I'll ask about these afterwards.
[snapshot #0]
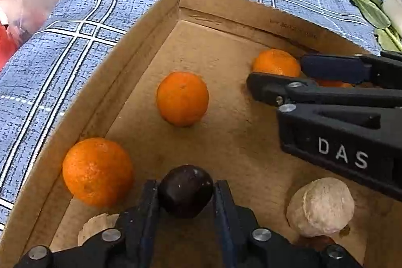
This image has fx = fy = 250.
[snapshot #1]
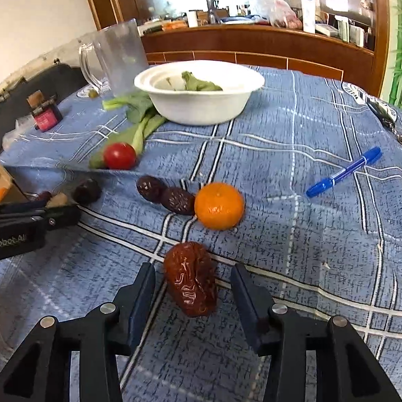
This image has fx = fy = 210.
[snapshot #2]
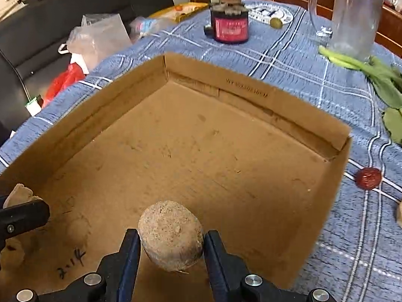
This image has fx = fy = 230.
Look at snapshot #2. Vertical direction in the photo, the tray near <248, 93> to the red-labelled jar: up.
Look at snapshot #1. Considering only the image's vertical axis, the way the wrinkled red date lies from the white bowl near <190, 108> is down.
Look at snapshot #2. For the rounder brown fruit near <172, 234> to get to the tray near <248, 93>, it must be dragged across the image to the right.
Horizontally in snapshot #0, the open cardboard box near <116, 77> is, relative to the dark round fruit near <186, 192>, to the left.
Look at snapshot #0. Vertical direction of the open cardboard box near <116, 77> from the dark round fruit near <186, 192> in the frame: up
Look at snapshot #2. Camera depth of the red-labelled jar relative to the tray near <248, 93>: farther.
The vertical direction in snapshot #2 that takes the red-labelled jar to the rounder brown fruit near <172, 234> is down.
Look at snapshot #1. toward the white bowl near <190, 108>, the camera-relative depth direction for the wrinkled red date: farther
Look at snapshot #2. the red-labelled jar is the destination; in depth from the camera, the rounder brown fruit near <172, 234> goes farther
